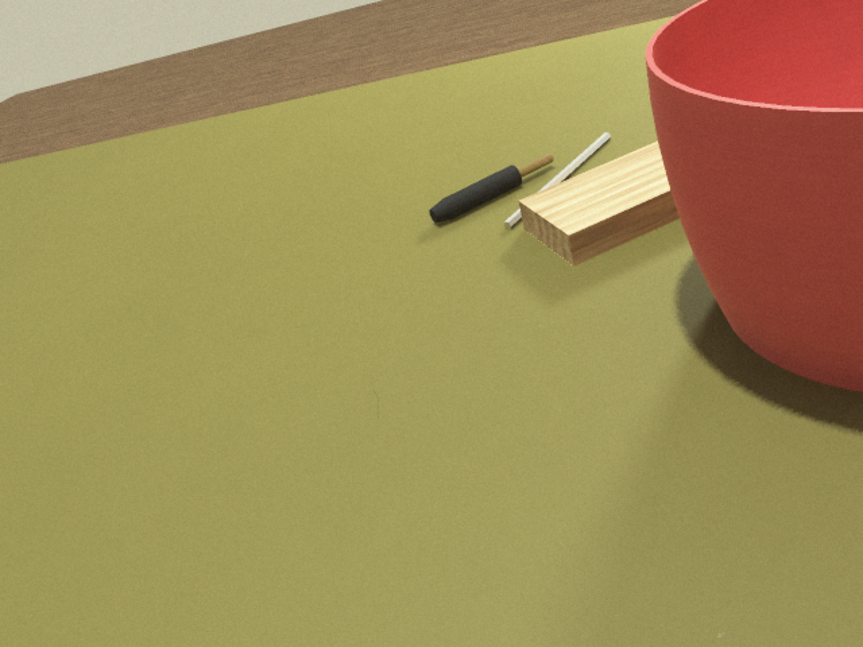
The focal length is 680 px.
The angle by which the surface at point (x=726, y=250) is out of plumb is 12 degrees.
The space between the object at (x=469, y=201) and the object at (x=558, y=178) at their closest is 0.7 cm.
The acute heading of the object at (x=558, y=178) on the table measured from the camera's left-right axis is 50 degrees.
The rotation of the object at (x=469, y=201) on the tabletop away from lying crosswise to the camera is 29 degrees.
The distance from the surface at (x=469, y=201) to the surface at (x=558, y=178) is 3.6 cm.
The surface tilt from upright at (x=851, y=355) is 18 degrees.
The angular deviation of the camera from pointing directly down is 56 degrees.
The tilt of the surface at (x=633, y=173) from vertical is 90 degrees.
